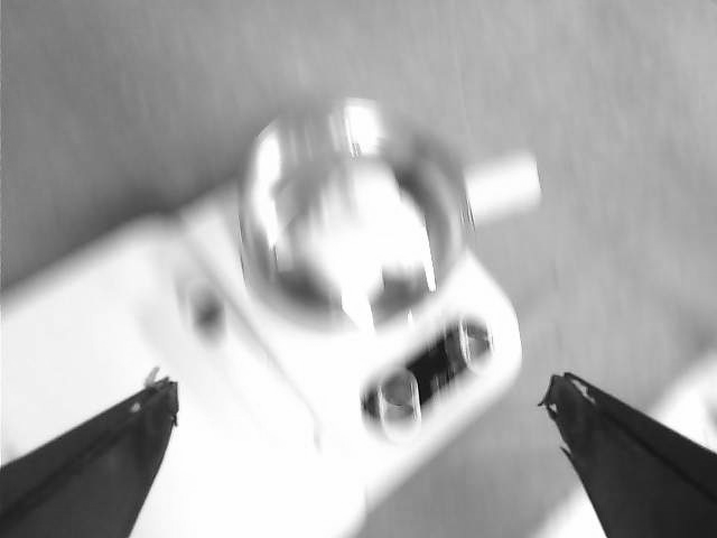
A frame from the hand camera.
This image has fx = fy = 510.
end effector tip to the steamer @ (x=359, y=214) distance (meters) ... 0.185
